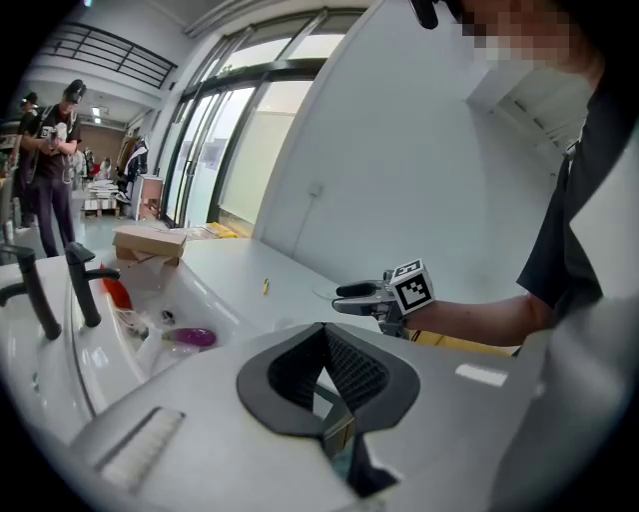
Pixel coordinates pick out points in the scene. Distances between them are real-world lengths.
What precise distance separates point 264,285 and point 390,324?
0.518 m

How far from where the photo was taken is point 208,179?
5.165ft

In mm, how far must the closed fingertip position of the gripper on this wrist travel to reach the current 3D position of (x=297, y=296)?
552

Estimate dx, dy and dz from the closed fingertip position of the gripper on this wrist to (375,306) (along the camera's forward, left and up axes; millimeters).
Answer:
(165, -98, -54)

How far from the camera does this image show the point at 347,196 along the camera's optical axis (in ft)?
3.049

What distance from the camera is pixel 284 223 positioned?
1067 mm

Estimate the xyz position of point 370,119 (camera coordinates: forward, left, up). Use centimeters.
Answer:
(79.6, -33.2, 89.4)

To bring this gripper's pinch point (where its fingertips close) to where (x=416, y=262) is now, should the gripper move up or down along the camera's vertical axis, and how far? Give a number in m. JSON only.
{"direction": "up", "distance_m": 0.033}

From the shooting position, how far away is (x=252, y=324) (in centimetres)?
39.9

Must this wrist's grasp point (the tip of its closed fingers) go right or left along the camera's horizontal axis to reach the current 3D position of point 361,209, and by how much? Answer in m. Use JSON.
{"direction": "right", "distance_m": 0.248}

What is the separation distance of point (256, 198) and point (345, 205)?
1.011 meters

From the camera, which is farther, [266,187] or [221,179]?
[221,179]

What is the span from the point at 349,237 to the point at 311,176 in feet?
1.623

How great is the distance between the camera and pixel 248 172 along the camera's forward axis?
1.434 metres

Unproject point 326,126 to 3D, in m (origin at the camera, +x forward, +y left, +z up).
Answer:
(0.876, -0.037, 0.878)

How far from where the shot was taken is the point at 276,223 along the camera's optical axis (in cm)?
108.2

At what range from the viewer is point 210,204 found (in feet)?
5.027

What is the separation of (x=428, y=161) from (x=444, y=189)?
207 millimetres

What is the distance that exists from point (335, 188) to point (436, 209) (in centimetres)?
66.9

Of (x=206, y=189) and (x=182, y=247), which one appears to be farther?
(x=206, y=189)

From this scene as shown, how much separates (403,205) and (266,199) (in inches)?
37.60

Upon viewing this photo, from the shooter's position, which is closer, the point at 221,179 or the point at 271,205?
the point at 271,205

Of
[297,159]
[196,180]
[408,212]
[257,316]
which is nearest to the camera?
[257,316]

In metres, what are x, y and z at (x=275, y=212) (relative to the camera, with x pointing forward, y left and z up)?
(1.071, 0.345, 0.292)

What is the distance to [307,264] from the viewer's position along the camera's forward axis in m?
1.068

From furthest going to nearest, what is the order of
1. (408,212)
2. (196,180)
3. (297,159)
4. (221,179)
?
(196,180) > (221,179) > (297,159) > (408,212)

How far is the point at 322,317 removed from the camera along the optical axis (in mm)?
565
